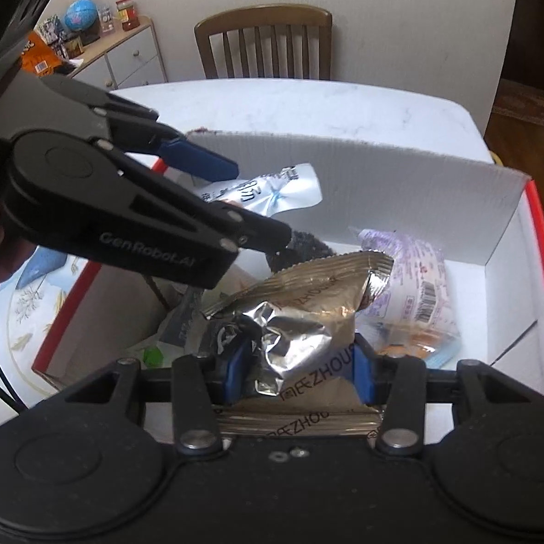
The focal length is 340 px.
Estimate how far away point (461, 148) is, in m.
0.40
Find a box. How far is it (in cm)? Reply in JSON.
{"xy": [480, 212], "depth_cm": 24.1}
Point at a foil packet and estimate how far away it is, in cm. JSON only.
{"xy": [298, 314], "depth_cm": 12.5}
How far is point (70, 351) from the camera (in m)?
0.16
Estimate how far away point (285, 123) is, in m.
0.45
